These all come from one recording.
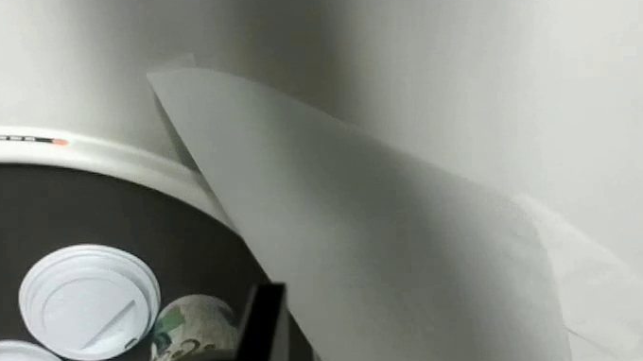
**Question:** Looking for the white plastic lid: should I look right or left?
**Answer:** left

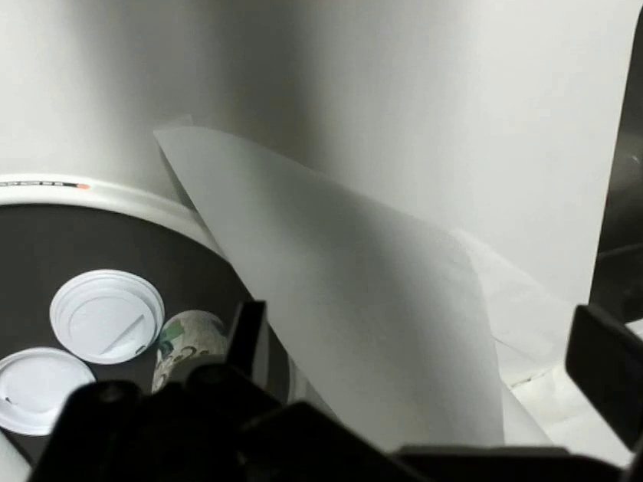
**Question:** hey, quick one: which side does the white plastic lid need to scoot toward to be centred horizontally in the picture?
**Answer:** right

